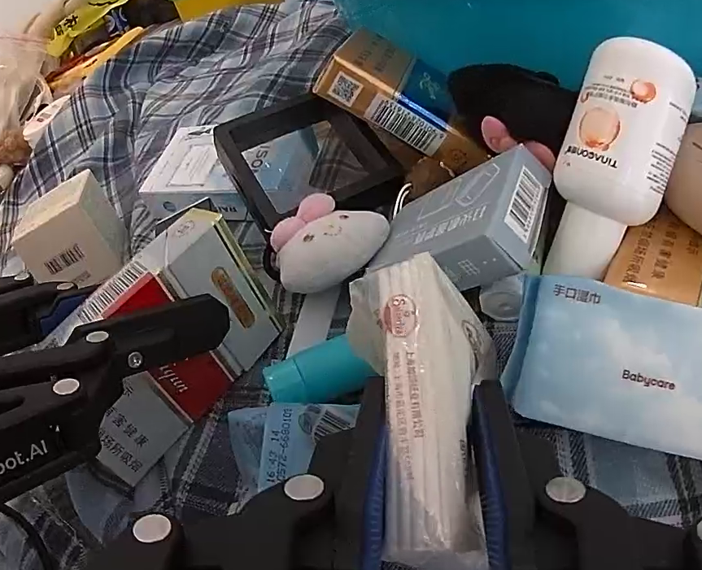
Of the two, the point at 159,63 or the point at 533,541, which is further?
the point at 159,63

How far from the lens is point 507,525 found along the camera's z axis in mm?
69

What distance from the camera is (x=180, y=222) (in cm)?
16.6

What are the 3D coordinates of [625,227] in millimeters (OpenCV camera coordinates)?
(92, -19, 149)

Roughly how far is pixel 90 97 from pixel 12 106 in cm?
11.5

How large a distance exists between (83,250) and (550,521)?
256mm

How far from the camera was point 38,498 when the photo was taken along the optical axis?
155 millimetres

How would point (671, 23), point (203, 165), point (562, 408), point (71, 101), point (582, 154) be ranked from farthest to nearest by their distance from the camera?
1. point (71, 101)
2. point (203, 165)
3. point (671, 23)
4. point (582, 154)
5. point (562, 408)

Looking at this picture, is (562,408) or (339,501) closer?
(339,501)

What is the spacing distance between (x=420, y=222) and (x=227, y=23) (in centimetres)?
46.4

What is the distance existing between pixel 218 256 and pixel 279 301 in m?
0.048

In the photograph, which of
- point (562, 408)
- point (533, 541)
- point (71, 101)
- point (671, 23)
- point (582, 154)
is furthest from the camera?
point (71, 101)

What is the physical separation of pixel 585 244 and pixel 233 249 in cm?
11.8

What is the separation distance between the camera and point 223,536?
7.1 cm

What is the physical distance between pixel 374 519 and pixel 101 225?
0.235 metres

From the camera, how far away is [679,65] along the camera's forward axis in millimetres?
122

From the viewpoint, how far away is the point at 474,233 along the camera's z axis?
5.53 inches

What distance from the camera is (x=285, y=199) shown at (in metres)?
0.227

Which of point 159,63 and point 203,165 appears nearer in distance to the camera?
point 203,165

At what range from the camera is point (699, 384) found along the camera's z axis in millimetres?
105

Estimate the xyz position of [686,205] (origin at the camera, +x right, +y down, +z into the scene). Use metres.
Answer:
(0.113, -0.027, 0.141)

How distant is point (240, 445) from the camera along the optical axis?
0.445ft

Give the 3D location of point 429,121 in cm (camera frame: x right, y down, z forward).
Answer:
(3.2, -7.0, 20.4)
